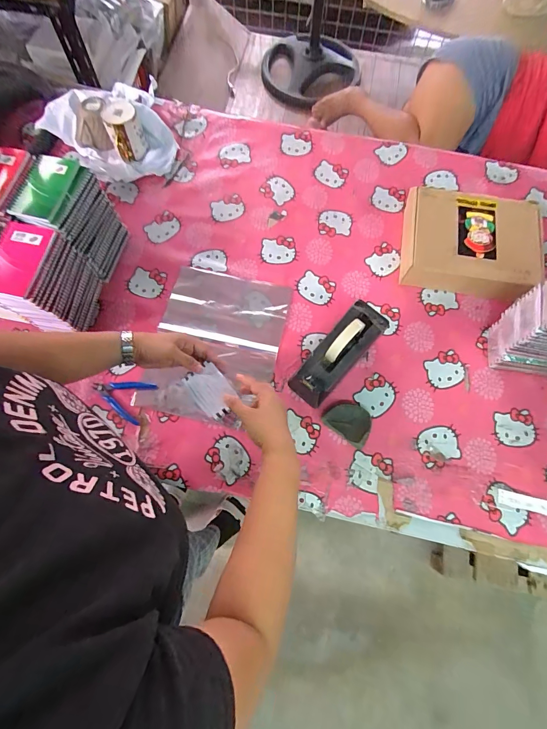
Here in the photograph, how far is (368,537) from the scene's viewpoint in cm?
118.1

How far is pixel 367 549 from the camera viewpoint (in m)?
1.167

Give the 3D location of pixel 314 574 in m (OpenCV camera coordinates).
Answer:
(0.137, 0.709, 1.183)

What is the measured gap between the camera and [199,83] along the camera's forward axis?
4.554ft

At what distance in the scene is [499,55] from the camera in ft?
3.150

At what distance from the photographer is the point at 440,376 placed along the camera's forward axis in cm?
71.0

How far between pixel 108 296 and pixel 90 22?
931mm

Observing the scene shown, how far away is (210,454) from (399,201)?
0.725m

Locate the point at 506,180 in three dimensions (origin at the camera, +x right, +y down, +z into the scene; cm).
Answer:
(56.6, -44.7, 85.3)

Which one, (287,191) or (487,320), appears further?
(287,191)

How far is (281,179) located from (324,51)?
909mm

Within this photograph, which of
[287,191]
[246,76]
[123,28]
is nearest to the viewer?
[287,191]

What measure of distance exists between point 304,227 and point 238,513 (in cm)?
94.5

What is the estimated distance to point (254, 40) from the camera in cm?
140.7

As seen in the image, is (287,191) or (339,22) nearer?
(287,191)

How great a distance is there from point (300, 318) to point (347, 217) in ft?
0.933

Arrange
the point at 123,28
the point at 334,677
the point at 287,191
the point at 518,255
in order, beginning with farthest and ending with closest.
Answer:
the point at 334,677 → the point at 123,28 → the point at 287,191 → the point at 518,255

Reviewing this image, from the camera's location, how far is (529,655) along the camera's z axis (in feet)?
3.515

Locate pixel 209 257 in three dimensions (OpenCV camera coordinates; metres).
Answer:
(-0.144, -0.240, 0.787)

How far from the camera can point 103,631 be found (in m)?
0.181

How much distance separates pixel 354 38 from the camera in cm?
148.9

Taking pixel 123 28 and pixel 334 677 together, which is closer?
pixel 123 28

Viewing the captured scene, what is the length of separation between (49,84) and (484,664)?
6.823ft
